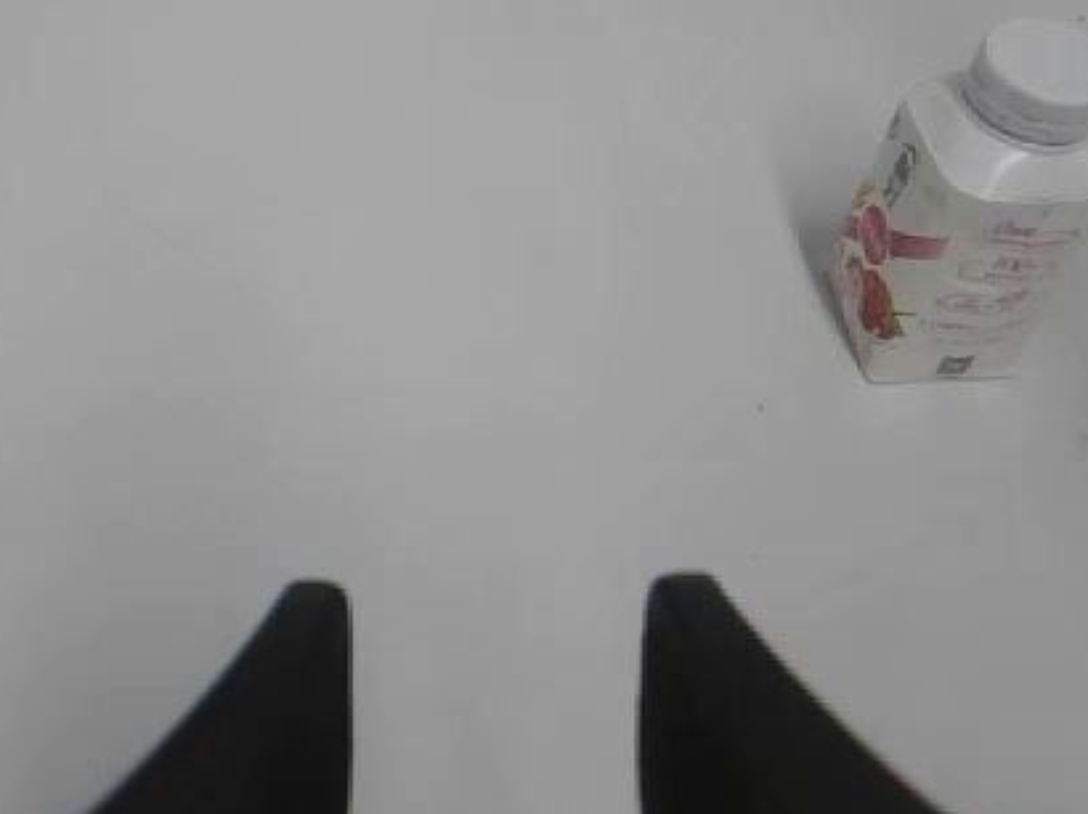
[request] Give your best guess for how wide the bottle seen at (967, 255) is.
a: 62 mm
b: 122 mm
[reply] a: 62 mm
[request] Work out how far the bottle seen at (967, 255) is from the camera's viewpoint.
a: 388 mm
b: 233 mm
[reply] a: 388 mm
[request] In the real world, how long is the bottle seen at (967, 255)?
a: 80 mm
b: 127 mm
[reply] b: 127 mm
